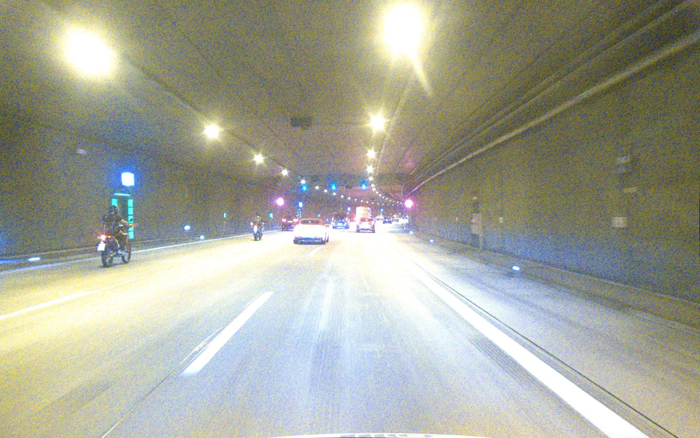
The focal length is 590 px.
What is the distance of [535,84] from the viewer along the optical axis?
57.4ft

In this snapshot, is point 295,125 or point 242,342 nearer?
point 242,342

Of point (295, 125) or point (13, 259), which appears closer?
point (13, 259)

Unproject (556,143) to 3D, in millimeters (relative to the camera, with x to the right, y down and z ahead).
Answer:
(5514, -1863, 16155)

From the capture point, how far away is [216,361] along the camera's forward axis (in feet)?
20.8

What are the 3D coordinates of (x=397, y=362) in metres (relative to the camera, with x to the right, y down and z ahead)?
(0.45, 1.51, 6.34)

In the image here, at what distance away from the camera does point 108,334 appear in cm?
766

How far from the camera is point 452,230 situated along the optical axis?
3414 cm

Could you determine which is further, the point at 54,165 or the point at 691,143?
the point at 54,165

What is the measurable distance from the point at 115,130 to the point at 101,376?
20.0 m

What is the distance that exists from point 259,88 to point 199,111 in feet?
13.6

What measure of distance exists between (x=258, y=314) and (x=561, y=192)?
995 centimetres

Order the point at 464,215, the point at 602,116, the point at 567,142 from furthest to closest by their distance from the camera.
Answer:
1. the point at 464,215
2. the point at 567,142
3. the point at 602,116

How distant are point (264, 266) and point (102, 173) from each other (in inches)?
425

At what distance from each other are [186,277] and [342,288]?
442 centimetres

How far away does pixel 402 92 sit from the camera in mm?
18010

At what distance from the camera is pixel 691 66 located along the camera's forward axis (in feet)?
32.0

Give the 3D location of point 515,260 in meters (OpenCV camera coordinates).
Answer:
(5.30, 1.42, 19.51)

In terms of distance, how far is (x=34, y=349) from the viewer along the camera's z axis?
6.81 meters

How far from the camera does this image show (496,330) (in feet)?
26.8

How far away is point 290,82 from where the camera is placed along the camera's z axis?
1632cm

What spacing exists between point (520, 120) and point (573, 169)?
4.17 m

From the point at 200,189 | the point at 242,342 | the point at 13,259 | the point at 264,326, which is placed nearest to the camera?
the point at 242,342
